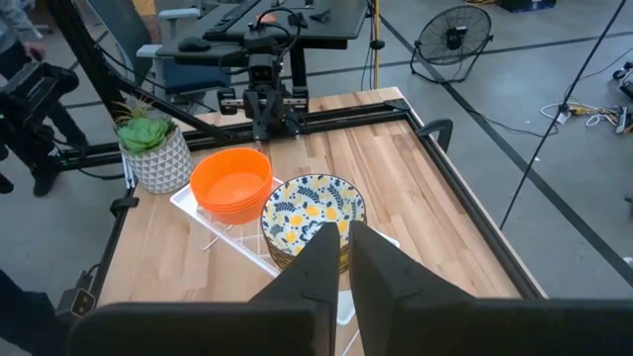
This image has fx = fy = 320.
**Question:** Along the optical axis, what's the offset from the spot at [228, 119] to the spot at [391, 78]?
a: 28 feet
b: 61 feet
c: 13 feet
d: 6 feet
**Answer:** d: 6 feet

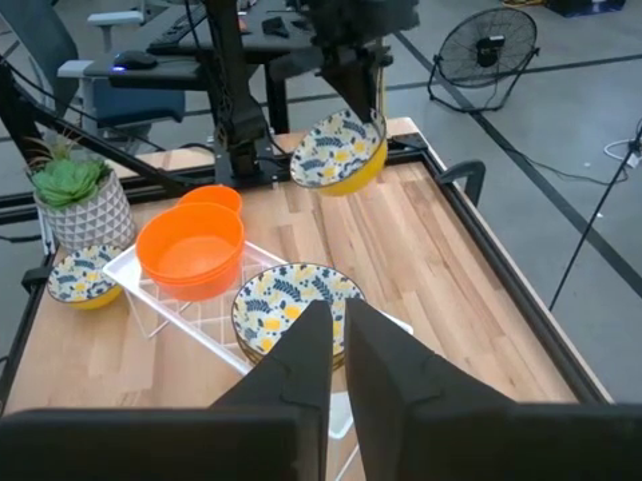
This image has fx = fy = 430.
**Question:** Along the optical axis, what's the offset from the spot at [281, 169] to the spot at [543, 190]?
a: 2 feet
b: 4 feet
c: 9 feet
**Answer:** b: 4 feet

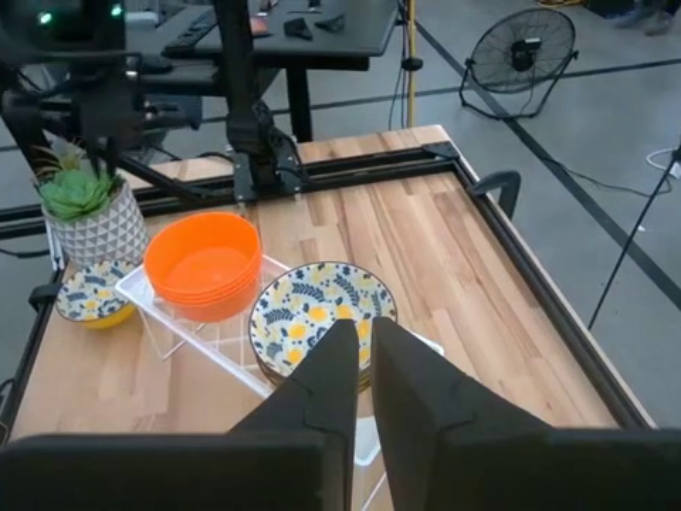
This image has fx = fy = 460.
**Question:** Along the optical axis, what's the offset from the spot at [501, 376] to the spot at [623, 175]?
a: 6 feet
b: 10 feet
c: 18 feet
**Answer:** a: 6 feet

